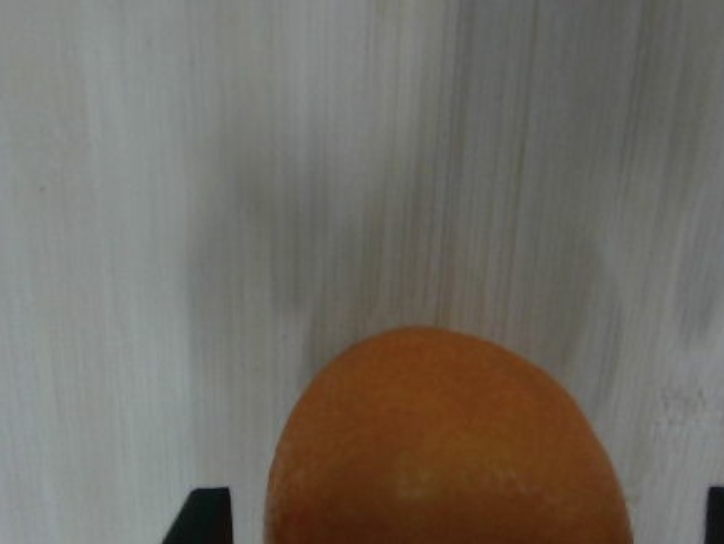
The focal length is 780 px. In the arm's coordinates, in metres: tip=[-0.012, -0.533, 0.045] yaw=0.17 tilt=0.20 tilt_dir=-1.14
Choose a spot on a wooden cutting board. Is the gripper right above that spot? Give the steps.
Wooden cutting board: at (276, 94)
Where the gripper would land: (445, 420)
Error right in the image ≈ -0.036 m
Error up in the image ≈ 0.082 m
Image right, in the arm's axes = (cos(yaw), sin(yaw)) = (cos(0.17), sin(0.17)) = (0.986, 0.169)
Image up, in the arm's axes = (-sin(yaw), cos(yaw)) = (-0.169, 0.986)
Move = error right × image right + error up × image up = -0.036 × (0.986, 0.169) + 0.082 × (-0.169, 0.986) = (-0.049, 0.075) m
New position = tip + move = (-0.012, -0.533) + (-0.049, 0.075) = (-0.061, -0.458) m
Length of the move = √((-0.049)² + 0.075²) = 0.090 m
Lined up (within 0.02 m)? 0.090 ≥ 0.02, so no
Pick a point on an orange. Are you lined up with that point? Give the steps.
Orange: at (443, 494)
Where the gripper would land: (445, 420)
Error right in the image ≈ -0.006 m
Error up in the image ≈ 0.023 m (as if seen from straight overhead; perspective puts the point's pixel below the landing spot)
Image right, in the arm's axes = (cos(yaw), sin(yaw)) = (cos(0.17), sin(0.17)) = (0.986, 0.169)
Image up, in the arm's axes = (-sin(yaw), cos(yaw)) = (-0.169, 0.986)
Move = error right × image right + error up × image up = -0.006 × (0.986, 0.169) + 0.023 × (-0.169, 0.986) = (-0.010, 0.022) m
New position = tip + move = (-0.012, -0.533) + (-0.010, 0.022) = (-0.022, -0.511) m
Length of the move = √((-0.010)² + 0.022²) = 0.024 m
Lined up (within 0.02 m)? 0.024 ≥ 0.02, so no
